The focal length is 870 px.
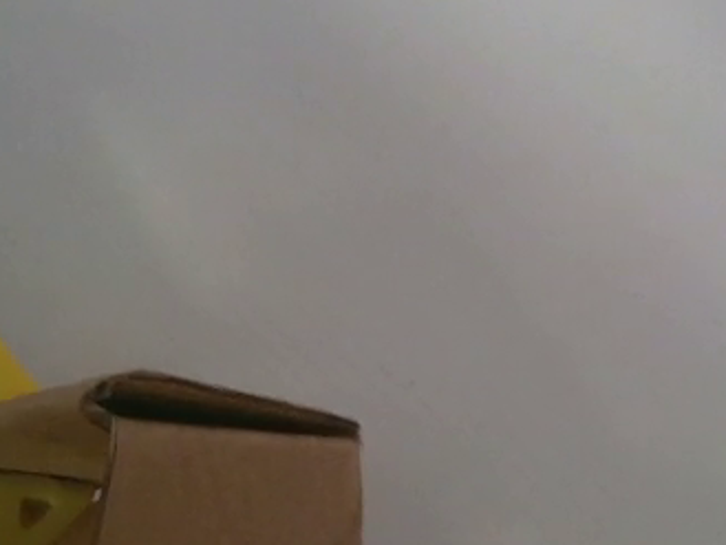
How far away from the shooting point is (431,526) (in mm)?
178

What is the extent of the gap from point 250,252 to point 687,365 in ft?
0.329

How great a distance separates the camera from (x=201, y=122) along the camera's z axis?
0.204 m

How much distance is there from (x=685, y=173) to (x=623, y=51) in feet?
0.110

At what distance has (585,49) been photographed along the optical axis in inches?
8.15

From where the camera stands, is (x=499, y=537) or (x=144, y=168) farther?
(x=144, y=168)

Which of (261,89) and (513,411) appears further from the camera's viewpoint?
(261,89)

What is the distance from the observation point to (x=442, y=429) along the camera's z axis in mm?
183

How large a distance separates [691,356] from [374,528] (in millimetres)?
80

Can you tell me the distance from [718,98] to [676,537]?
0.341 feet

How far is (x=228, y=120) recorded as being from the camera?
204 mm

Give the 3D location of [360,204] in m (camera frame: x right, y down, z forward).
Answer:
(0.000, -0.015, 0.198)

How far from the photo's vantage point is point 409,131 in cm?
20.2

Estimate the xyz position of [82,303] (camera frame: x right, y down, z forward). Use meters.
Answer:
(-0.060, 0.007, 0.193)

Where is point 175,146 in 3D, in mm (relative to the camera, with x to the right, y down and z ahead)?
(-42, -28, 202)

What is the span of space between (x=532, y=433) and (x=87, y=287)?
0.335 ft

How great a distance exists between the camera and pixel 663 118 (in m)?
0.202

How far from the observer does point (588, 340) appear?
188 mm

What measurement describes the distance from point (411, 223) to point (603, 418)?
0.061 metres

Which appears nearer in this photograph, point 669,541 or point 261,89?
point 669,541

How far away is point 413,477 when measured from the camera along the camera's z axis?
18.1 centimetres
